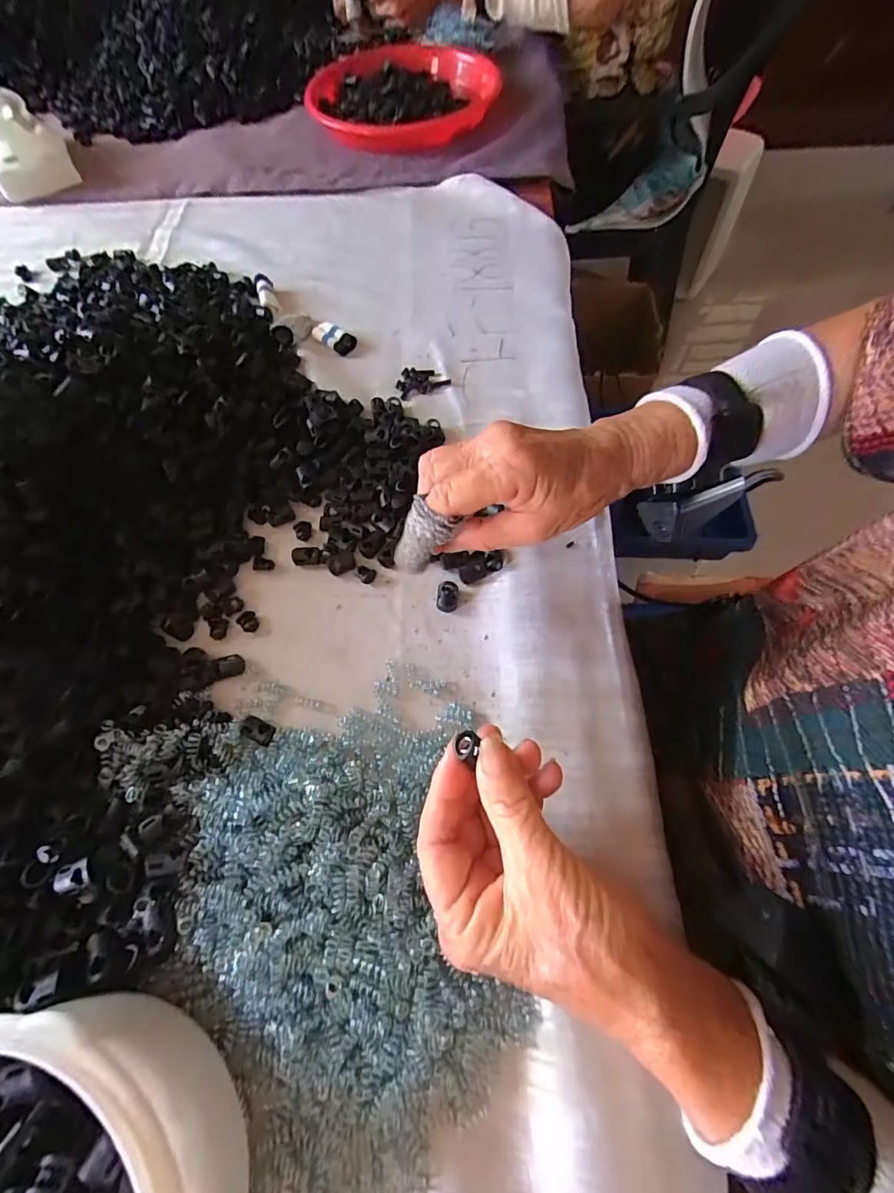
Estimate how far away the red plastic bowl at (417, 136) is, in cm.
56.1
